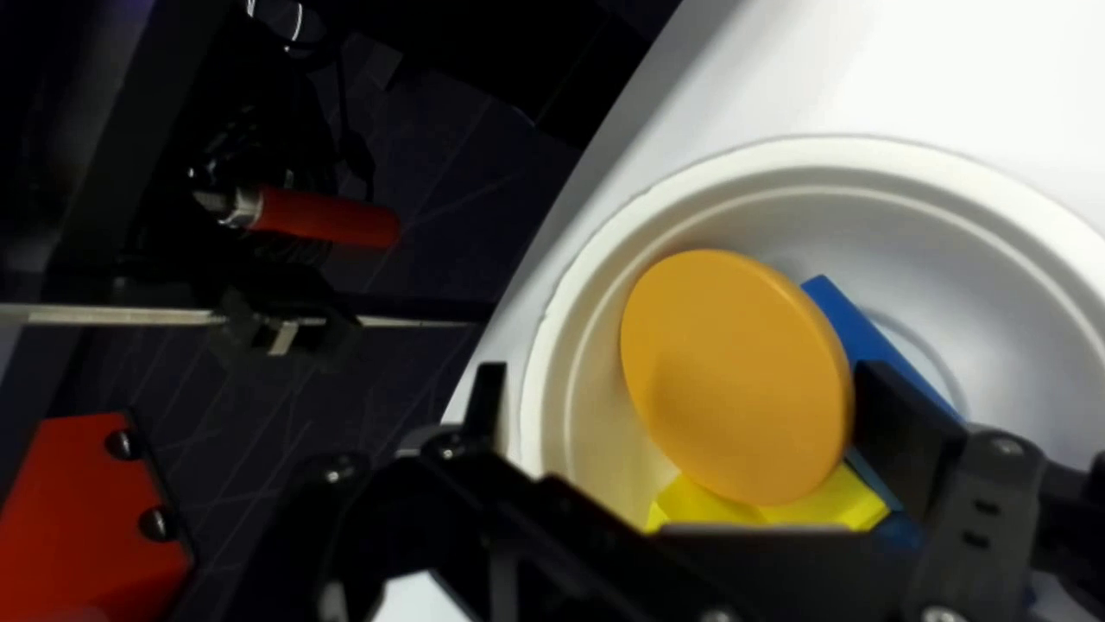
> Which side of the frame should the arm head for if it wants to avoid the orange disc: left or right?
left
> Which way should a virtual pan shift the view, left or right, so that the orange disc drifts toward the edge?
left
